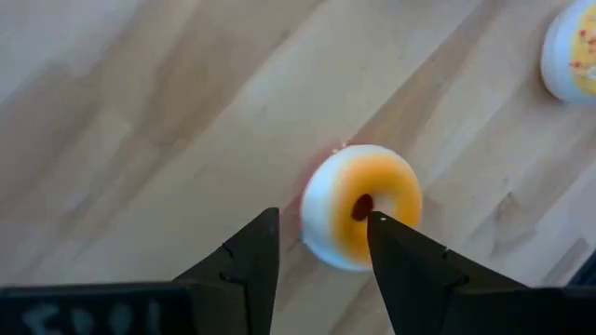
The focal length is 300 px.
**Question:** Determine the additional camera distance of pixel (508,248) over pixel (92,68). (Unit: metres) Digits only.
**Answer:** 0.115

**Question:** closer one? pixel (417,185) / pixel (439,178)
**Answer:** pixel (417,185)

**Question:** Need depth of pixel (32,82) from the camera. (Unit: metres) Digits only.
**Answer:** 0.095

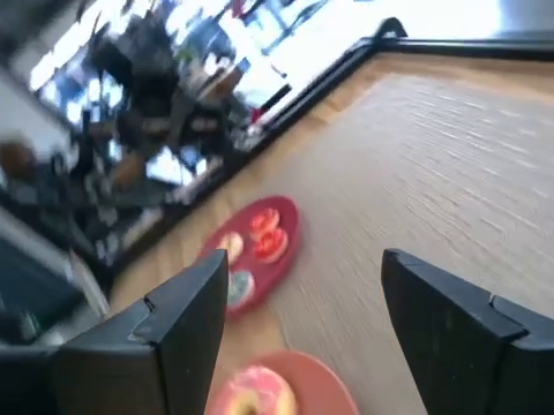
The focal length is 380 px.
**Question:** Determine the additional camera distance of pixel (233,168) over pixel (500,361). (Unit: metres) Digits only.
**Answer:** 0.705

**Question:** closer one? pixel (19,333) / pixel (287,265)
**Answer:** pixel (287,265)

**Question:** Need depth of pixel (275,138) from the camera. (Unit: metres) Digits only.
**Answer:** 0.761

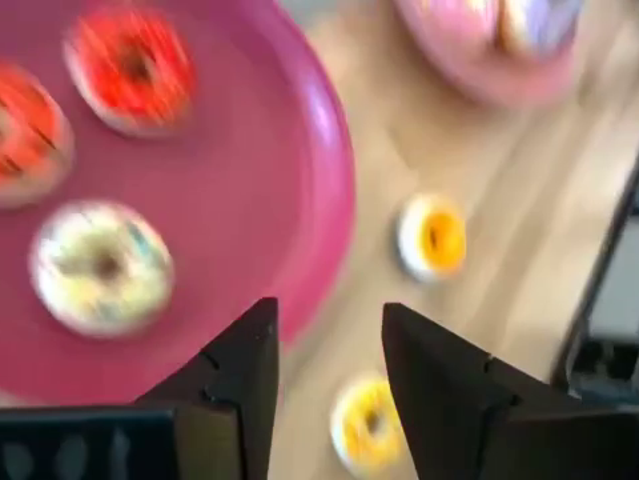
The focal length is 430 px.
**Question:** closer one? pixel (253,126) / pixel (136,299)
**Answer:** pixel (136,299)

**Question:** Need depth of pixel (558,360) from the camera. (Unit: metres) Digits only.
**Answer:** 0.362

